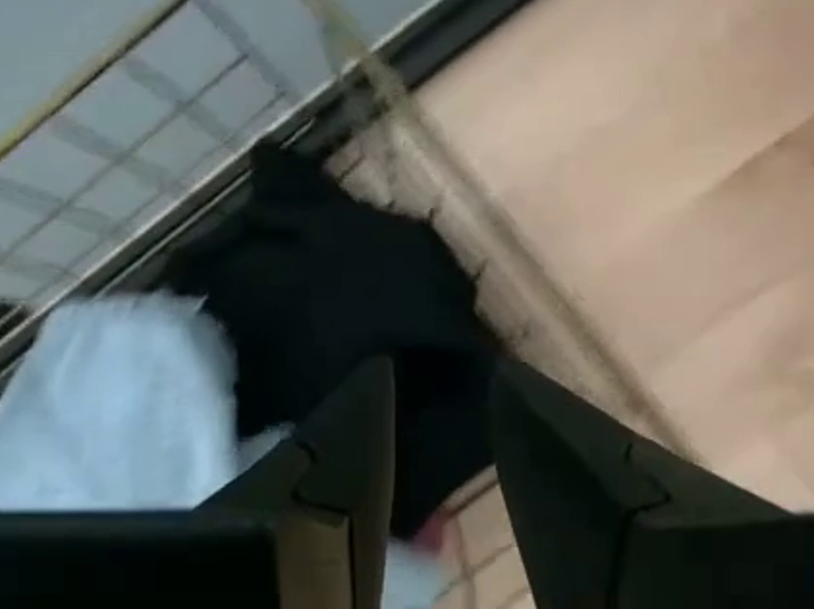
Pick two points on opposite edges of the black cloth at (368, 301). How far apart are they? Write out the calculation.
Real span ≈ 8.2 cm
Opposite edges: (290, 420), (421, 222)
Span in pixels = √((421 - 290)² + (420 - 222)²) = 237 px
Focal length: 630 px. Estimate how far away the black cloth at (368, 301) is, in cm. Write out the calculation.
Depth = focal length · real span / span in pixels = 630 · 8.2 / 237 = 21.8 cm
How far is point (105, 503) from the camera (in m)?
0.171
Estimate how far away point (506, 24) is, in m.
0.275
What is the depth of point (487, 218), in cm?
27.5
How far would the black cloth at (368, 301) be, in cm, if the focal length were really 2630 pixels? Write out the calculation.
Depth = focal length · real span / span in pixels = 2630 · 8.2 / 237 = 91.0 cm
